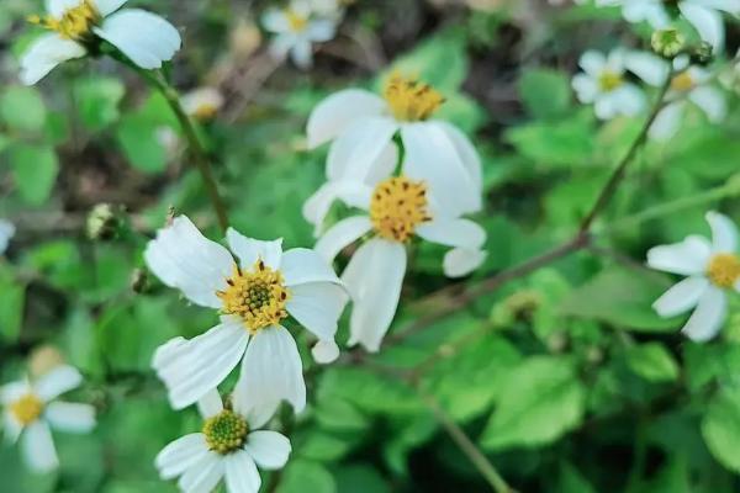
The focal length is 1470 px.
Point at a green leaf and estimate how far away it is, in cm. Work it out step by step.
Location: (535, 404)
Opposite edges: (486, 448), (574, 370)
Apparent span = √((574 − 486)² + (448 − 370)²) = 118 px
Real span ≈ 2.3 cm
Depth = focal length × real span / apparent span = 1470 × 2.3 / 118 = 28.7 cm
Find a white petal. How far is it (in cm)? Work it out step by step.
Location: (374, 290)
Opposite edges: (365, 348), (382, 239)
Apparent span = √((382 − 365)² + (348 − 239)²) = 110 px
Real span ≈ 1.9 cm
Depth = focal length × real span / apparent span = 1470 × 1.9 / 110 = 25.4 cm
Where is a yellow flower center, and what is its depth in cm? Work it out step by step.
Location: (255, 296)
Opposite edges: (226, 281), (286, 311)
Apparent span = √((286 − 226)² + (311 − 281)²) = 67 px
Real span ≈ 1.1 cm
Depth = focal length × real span / apparent span = 1470 × 1.1 / 67 = 24.1 cm
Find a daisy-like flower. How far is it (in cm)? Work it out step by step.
Location: (243, 314)
Opposite edges: (149, 243), (327, 361)
Apparent span = √((327 − 149)² + (361 − 243)²) = 214 px
Real span ≈ 3.4 cm
Depth = focal length × real span / apparent span = 1470 × 3.4 / 214 = 23.4 cm
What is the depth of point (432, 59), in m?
0.385
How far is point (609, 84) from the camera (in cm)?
34.7
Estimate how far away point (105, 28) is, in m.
0.253
